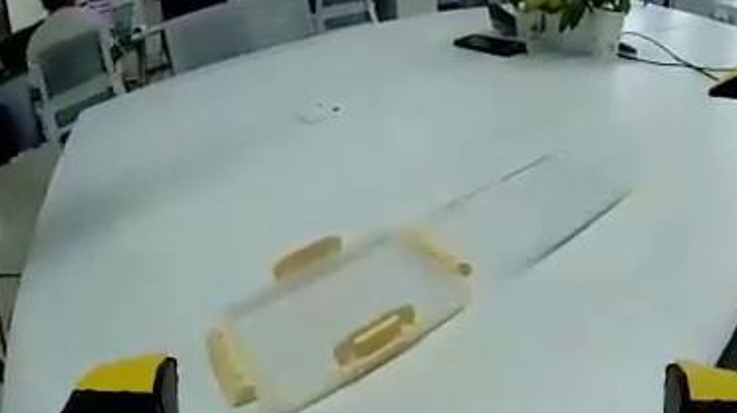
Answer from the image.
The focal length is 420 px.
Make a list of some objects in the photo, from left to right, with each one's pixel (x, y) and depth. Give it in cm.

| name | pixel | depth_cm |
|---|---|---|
| clear plastic container | [332, 314] | 29.3 |
| black smartphone | [477, 42] | 94.5 |

